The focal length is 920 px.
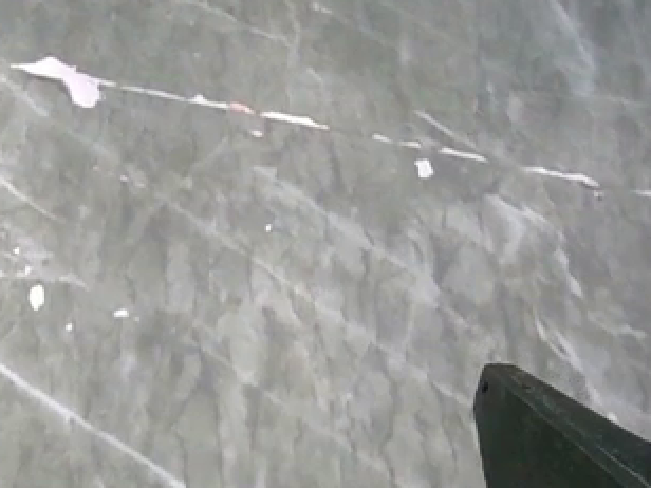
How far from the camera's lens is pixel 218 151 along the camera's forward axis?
327 mm

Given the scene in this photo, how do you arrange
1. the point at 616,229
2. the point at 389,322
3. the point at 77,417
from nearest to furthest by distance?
1. the point at 77,417
2. the point at 389,322
3. the point at 616,229

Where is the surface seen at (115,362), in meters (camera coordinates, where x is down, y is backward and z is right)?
(0.039, -0.295, -0.070)

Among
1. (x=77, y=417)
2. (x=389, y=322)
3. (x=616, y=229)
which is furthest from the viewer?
(x=616, y=229)

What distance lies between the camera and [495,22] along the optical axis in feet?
1.183

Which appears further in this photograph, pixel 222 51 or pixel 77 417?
pixel 222 51

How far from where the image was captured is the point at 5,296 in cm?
29.9

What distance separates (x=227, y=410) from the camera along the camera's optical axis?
0.294m

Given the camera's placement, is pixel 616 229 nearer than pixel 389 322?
No

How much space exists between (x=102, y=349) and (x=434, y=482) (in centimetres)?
11.6

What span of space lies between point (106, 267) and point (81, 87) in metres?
0.071

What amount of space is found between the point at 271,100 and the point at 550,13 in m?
0.115

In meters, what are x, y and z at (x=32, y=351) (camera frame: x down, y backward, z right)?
(0.035, -0.293, -0.097)

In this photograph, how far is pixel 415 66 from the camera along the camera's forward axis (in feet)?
1.146

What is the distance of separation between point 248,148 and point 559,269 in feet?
0.382

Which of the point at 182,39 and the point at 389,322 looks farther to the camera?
the point at 182,39

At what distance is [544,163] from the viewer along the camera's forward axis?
0.341 m

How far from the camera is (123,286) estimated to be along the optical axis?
305 millimetres

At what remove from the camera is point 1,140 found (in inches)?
12.56

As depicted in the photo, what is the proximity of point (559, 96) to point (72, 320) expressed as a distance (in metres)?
0.195

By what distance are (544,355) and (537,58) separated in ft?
0.380

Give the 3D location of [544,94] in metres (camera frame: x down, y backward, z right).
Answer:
(-0.055, -0.351, 0.080)

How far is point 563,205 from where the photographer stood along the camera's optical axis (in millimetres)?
336
